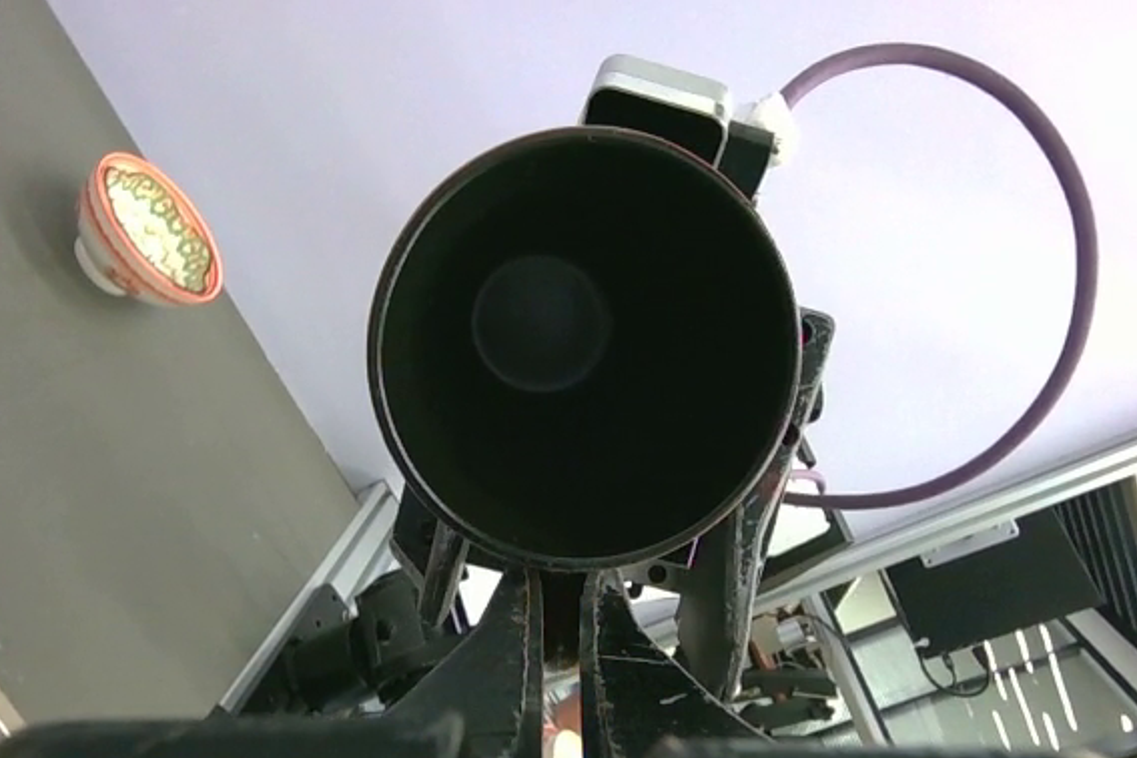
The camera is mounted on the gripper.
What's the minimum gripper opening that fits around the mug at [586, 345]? 6.3 cm
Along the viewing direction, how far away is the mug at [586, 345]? 17.1 cm
